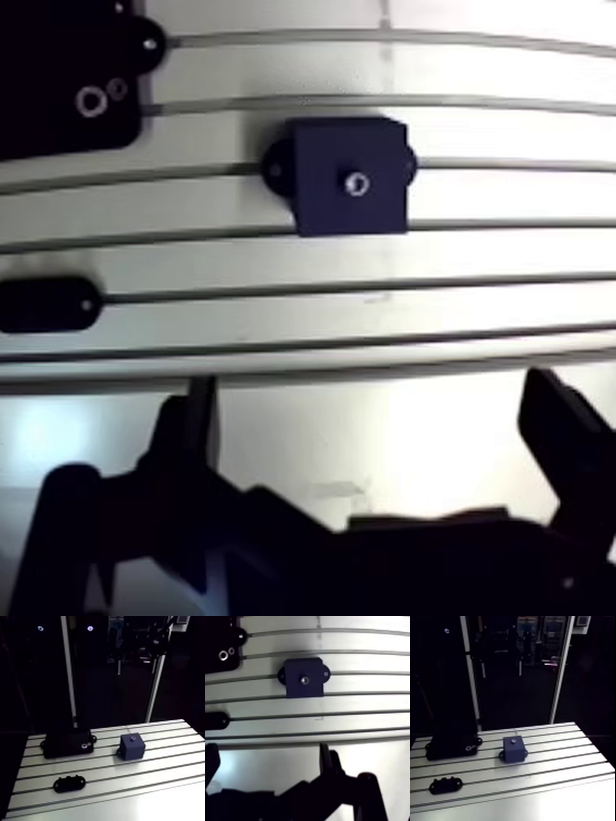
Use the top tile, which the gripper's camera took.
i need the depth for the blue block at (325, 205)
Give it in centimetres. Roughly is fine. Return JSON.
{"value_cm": 41}
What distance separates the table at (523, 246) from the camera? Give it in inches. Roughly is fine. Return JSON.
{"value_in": 20}
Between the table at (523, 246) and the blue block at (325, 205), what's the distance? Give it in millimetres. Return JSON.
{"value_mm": 200}
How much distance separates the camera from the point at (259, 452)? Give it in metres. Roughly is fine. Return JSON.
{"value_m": 0.56}
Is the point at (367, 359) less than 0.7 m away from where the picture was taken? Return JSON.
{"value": true}
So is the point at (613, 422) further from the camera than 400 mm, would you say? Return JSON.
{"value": true}
